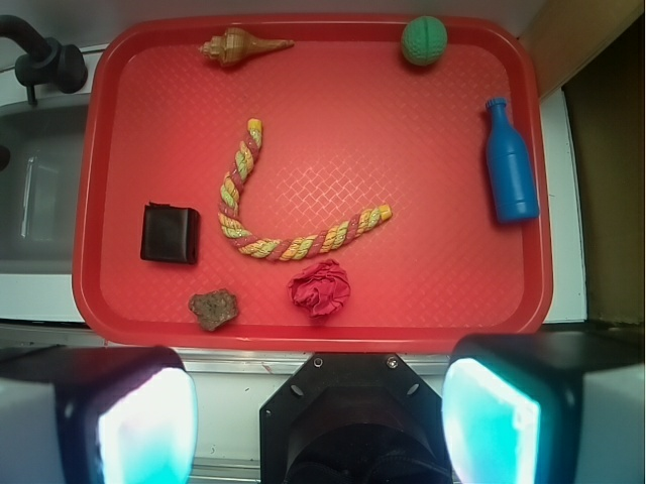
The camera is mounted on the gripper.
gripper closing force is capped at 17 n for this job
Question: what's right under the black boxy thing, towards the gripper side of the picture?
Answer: the brownish rock

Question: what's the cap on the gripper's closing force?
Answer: 17 n

Question: Estimate the distance between the camera and the point at (259, 404). (Unit: centimetres)
Answer: The camera is 28.5 cm from the point at (259, 404).

Question: If I drew a straight line from the paper wad located at (320, 287) to the blue bottle located at (510, 162), how long would it be, in centimetres?
Answer: About 18.8 cm, straight-line.

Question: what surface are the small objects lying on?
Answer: they're on a red plastic tray with a textured base.

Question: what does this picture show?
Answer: a top-down view from a gripper of a red tray holding a twisted rope, a blue bottle, a green ball, a shell, a black wallet-like item, a rock and a crumpled red wad.

Question: What's the camera's distance to the red tray located at (434, 292), in centimetres?
Answer: 28.5 cm from the camera.

